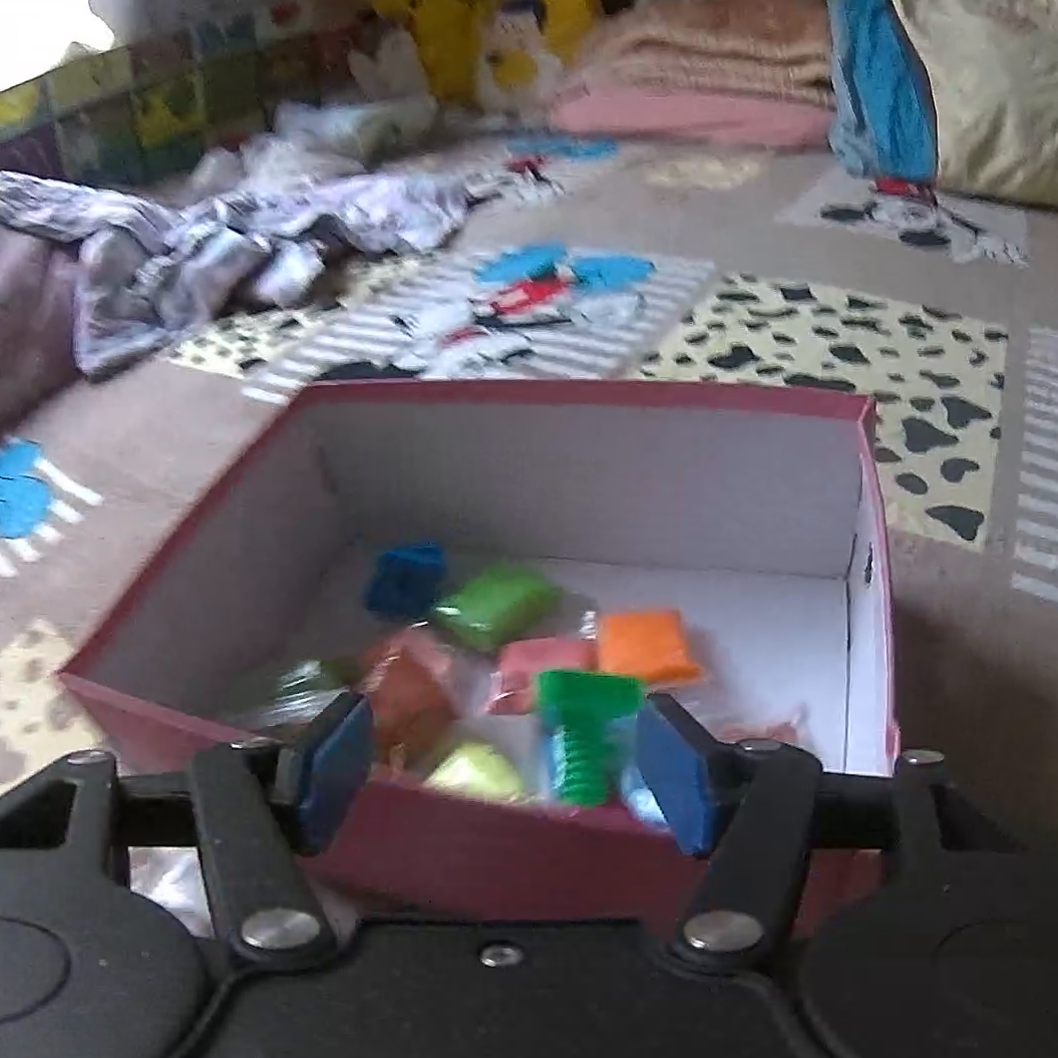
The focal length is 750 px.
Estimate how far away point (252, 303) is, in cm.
77.6
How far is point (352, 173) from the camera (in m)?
1.117
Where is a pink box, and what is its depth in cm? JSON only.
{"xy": [730, 504], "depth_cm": 32.8}
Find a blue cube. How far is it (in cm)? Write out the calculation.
Position in the image: (407, 577)
Endpoints: (393, 619), (418, 543)
Size in the image = √((418 − 393)² + (619 − 543)²) = 80 px
True size ≈ 3.9 cm
Distance from the camera = focal length × true size ÷ size in the image = 750 × 3.9 ÷ 80 = 36.6 cm
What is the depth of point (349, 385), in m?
0.355
